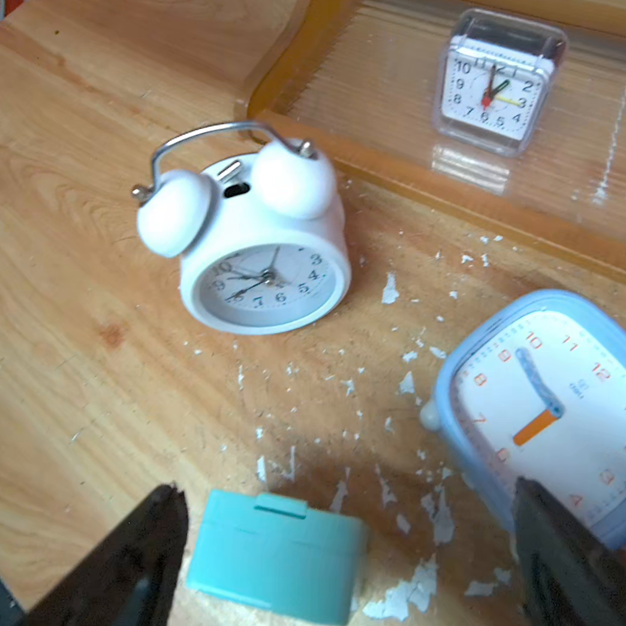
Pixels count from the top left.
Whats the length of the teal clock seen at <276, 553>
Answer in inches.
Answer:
2.4 inches
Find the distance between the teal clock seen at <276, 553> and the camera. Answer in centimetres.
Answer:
14.2 centimetres
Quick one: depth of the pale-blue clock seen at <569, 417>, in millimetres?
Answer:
179 millimetres
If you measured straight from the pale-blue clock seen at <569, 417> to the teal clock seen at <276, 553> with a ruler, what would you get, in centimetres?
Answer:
13.4 centimetres
